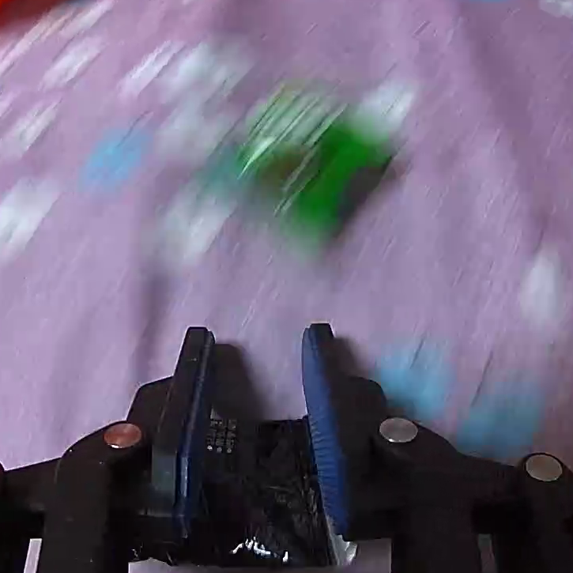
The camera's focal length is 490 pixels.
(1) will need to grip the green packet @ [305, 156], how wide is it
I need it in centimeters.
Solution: 4.6 centimeters
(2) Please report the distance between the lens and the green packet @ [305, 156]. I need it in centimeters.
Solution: 15.0 centimeters
